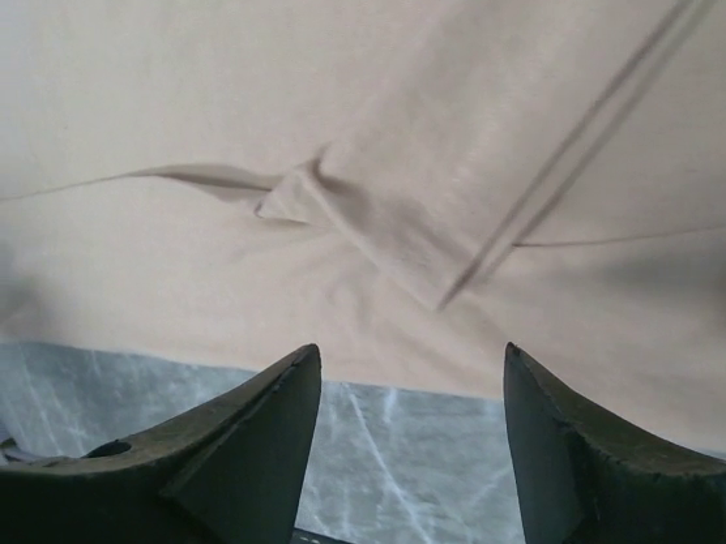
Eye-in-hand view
[request] Lateral offset, tool tip to the tan cloth seen at (581, 174)?
[reply] 2.2 in right
[request] How much more must the gripper move forward for its fingers to be level with the tan cloth seen at (581, 174)?
[reply] 2.4 in
